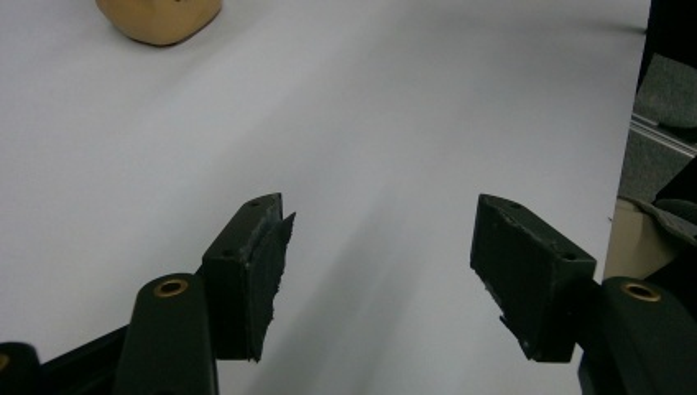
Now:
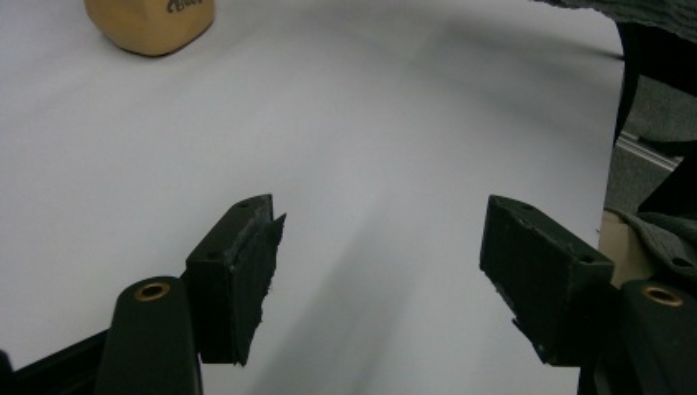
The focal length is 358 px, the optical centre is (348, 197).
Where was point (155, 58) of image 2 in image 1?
[164, 48]
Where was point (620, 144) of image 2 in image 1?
[637, 129]
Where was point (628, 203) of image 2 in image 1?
[645, 191]
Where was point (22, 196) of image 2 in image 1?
[37, 187]
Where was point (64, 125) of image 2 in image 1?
[76, 116]
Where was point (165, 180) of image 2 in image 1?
[174, 170]
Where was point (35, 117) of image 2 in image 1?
[48, 108]
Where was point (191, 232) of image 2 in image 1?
[201, 222]
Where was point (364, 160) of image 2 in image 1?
[372, 149]
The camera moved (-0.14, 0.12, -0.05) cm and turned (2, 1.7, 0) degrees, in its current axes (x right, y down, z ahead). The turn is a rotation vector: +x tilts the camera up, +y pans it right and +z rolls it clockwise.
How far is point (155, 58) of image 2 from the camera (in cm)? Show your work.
In image 1: (164, 48)
Lens distortion: small
Without the rotation = (164, 48) rotated by (-2, -1.7, 0) degrees = (153, 60)
Shift in x = 153 − 155 = -2 px, too small to triangulate
Depth ≈ 25.1 cm
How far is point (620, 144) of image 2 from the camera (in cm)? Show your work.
In image 1: (637, 129)
Lens distortion: small
Without the rotation = (637, 129) rotated by (-2, -1.7, 0) degrees = (618, 143)
Shift in x = 618 − 620 = -2 px, too small to triangulate
Depth ≈ 114.0 cm
